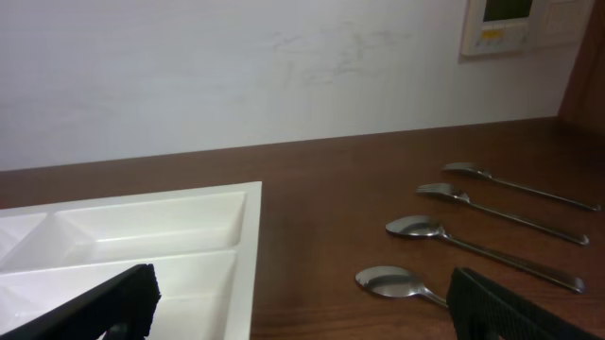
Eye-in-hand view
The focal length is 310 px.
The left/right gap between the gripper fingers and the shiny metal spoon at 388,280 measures 0.088 metres to the right.
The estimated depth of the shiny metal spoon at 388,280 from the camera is 0.309 metres.
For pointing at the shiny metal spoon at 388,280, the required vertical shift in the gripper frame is down.
